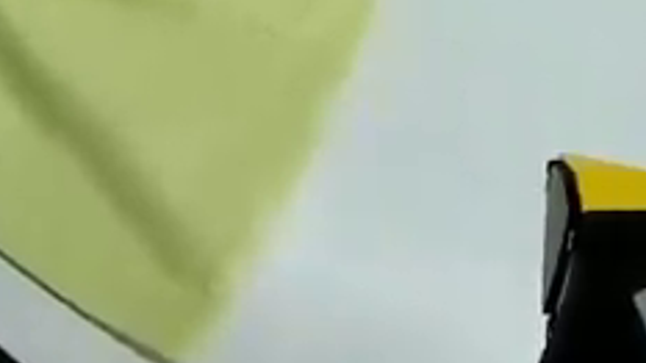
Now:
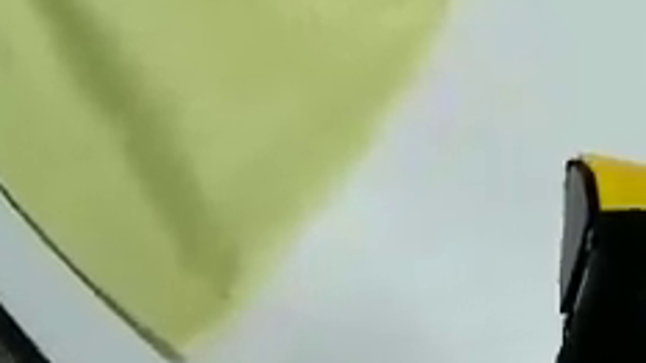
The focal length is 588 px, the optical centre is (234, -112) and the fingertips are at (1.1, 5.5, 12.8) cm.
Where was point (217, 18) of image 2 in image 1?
[154, 39]
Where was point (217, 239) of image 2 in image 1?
[195, 250]
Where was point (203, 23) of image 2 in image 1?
[142, 46]
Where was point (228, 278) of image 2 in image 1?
[210, 285]
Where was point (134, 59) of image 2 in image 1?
[81, 90]
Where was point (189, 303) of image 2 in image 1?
[175, 313]
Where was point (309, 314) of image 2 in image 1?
[291, 312]
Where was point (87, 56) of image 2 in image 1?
[36, 92]
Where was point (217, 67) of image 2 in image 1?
[162, 87]
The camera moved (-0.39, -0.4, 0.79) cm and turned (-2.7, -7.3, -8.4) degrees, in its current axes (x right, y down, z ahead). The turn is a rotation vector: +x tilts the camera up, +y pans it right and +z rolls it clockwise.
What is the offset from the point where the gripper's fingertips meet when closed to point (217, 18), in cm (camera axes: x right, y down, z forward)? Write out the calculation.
Same point in image 1: (154, 39)
Lens distortion: too large to triangulate
Depth by eye ≈ 22.5 cm
Right of the camera = (x - centre x) · depth / focal length = (217 - 234) · 22.5 / 588 = -0.7 cm
Down from the camera = (y - centre y) · depth / focal length = (18 - (-112)) · 22.5 / 588 = 5.0 cm
Offset = (right, down, depth) - fingertips = (-0.7, 5.0, 22.5) - (1.1, 5.5, 12.8) = (-1.8, -0.5, 9.7) cm
Between the fingers? no
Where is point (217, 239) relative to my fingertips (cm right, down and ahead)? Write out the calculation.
Same point in image 1: (195, 250)
Lens distortion: large, but it mostly cancels out here
Corrected for the turn = (195, 250) rotated by (2.7, 7.3, 8.4) degrees = (221, 207)
Shift in y = 207 - 239 = -32 px
Pixels from centre = 207 - (-112) = 319 px
Depth = (focal length · move down - pixels from centre · move ahead) / shift = (588 · (-0.4) - 319 · 0.79) / (-32) = (-235.2 - 252.01) / (-32) = -487.21 / (-32) = 15.2 cm
Right of the camera ≈ -0.5 cm
Down from the camera ≈ 10.4 cm
Offset = (right, down, depth) - fingertips = (-0.5, 10.4, 15.2) - (1.1, 5.5, 12.8) = (-1.6, 4.9, 2.4) cm
Between the fingers? no
